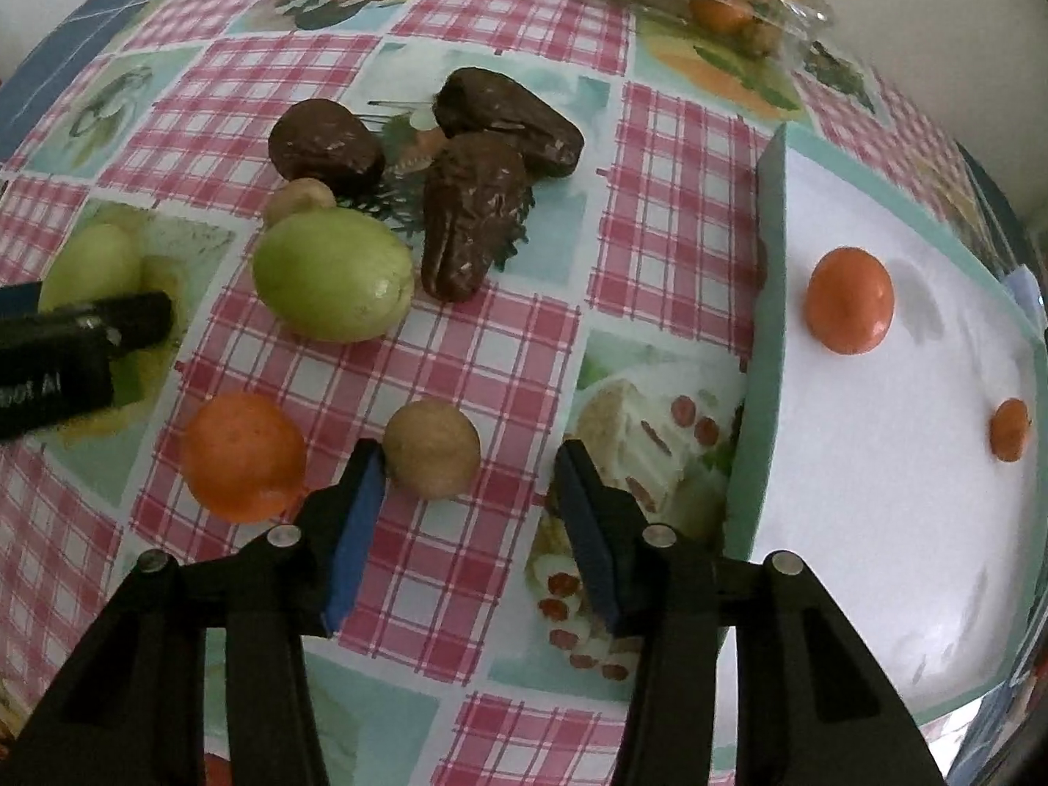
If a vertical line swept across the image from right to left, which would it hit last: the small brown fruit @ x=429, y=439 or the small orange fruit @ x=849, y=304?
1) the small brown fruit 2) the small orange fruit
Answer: 1
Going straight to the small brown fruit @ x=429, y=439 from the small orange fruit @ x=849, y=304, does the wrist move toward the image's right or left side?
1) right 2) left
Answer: 2
